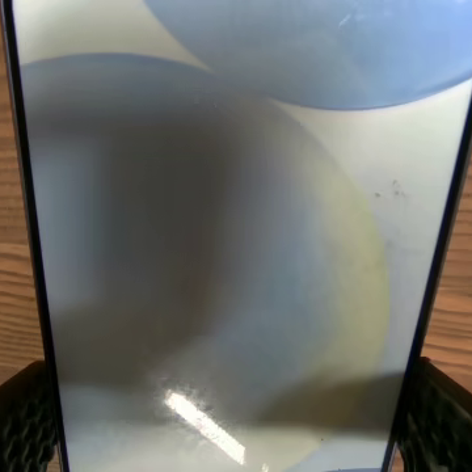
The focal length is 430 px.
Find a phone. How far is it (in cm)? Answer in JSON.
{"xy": [247, 130], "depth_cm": 6.6}
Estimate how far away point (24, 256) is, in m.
0.236
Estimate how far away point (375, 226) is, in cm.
7.2
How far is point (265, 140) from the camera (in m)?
0.067
